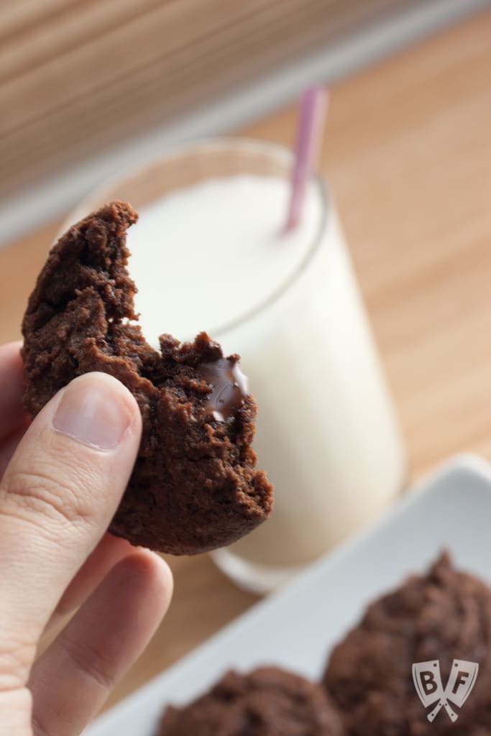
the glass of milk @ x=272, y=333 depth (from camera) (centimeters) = 32
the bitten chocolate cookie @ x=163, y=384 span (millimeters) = 65
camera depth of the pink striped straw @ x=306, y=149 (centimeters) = 33
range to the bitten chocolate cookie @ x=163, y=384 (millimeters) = 253
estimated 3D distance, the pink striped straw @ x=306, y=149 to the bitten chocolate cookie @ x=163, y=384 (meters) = 0.10
